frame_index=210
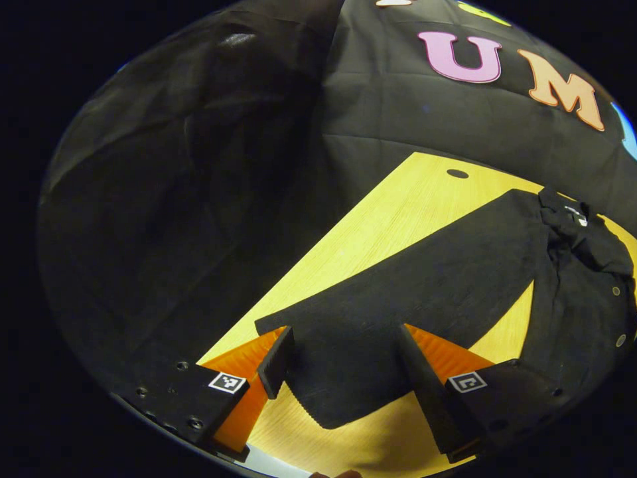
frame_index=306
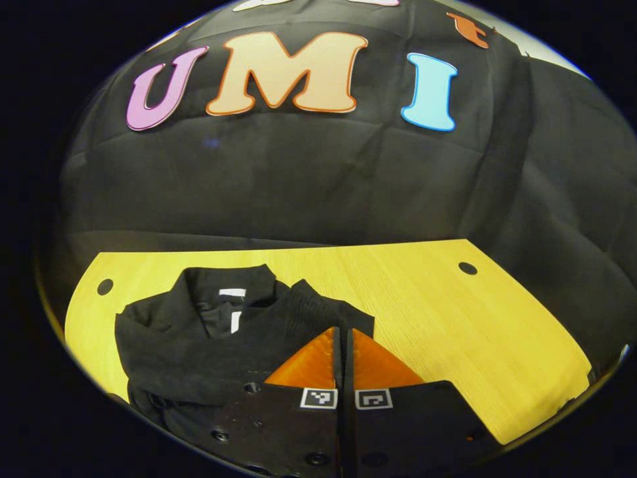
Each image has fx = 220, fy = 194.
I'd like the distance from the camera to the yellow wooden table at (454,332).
247 mm.
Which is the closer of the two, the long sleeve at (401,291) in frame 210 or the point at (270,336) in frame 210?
The point at (270,336) in frame 210.
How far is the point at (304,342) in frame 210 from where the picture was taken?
136 mm.
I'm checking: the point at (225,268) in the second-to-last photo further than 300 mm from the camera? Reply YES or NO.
YES.
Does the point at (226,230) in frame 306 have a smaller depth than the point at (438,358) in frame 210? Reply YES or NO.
NO.
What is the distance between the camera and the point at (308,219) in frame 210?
840 mm.
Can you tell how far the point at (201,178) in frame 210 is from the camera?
360 mm.
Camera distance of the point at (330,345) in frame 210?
132 mm.
